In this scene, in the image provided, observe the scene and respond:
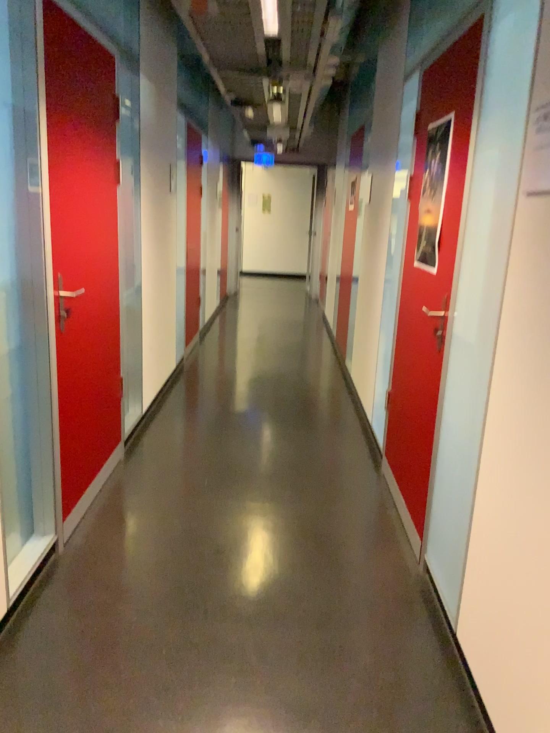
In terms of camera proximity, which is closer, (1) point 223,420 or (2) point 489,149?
(2) point 489,149

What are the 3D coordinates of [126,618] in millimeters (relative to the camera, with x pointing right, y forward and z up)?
(-524, 2160, -922)

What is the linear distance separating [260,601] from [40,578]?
855mm

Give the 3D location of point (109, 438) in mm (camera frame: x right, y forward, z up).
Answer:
(-864, 3193, -417)

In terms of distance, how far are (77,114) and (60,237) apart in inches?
20.9

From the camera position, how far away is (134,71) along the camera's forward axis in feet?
11.3

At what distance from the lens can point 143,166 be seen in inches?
146

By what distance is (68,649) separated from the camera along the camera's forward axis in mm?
1991

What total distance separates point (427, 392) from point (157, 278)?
7.02 feet

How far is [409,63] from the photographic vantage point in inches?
129

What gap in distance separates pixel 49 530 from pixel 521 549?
1762mm

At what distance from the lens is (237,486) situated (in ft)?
10.7

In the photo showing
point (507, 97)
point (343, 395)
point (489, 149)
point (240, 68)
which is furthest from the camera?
point (343, 395)

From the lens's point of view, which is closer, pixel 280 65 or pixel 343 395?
pixel 280 65

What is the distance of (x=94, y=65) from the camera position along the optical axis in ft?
8.62

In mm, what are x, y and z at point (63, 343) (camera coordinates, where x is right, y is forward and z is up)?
(-824, 2383, 58)

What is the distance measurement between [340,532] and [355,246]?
2.58 metres

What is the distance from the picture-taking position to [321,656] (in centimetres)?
203

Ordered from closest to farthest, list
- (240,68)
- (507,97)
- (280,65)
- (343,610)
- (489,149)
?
(507,97) → (489,149) → (343,610) → (280,65) → (240,68)

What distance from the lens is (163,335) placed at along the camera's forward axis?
4.39m

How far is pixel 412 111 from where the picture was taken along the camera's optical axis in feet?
10.1

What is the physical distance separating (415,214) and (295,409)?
197cm

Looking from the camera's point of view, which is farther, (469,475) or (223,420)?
(223,420)
